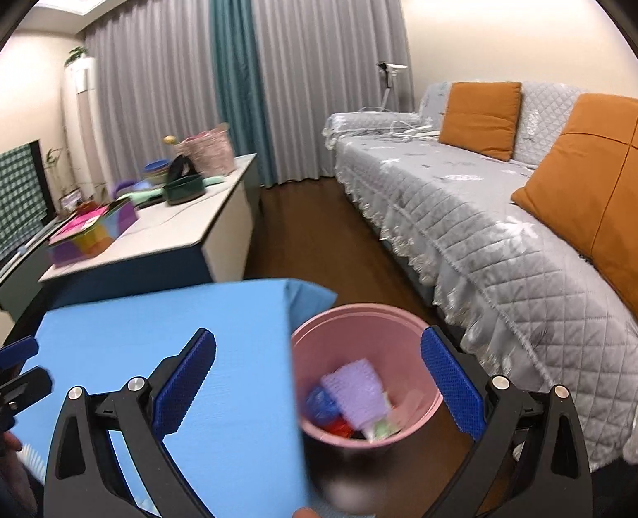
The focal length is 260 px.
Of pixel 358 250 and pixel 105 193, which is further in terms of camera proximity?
pixel 105 193

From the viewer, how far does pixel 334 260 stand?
1088mm

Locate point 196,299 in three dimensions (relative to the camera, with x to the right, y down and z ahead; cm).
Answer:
(-22.9, 7.6, 43.3)

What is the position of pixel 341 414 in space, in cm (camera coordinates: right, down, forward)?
(4.0, 27.5, 38.7)

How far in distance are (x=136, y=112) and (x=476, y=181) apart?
2.57m

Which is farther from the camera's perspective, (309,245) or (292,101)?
(292,101)

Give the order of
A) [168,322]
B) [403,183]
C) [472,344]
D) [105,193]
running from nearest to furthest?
[168,322], [472,344], [403,183], [105,193]

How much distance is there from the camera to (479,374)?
0.230 feet

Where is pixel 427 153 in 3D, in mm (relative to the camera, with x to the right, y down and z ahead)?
(442, -429, 907)

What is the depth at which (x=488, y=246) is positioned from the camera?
0.39 metres

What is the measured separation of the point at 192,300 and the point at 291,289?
0.19 m

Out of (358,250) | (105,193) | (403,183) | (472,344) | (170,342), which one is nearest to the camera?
(170,342)

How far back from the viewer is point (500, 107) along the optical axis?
764 millimetres

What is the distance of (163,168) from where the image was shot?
2.705 ft

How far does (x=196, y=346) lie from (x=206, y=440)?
224mm

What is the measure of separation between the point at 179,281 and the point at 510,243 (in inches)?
24.16

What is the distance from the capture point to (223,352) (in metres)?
0.33

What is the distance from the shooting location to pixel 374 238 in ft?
3.98

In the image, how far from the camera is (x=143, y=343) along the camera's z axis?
340 millimetres

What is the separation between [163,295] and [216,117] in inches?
76.77

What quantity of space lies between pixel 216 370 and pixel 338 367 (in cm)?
25.7

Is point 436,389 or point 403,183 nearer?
point 436,389

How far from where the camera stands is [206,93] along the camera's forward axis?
1.67 m
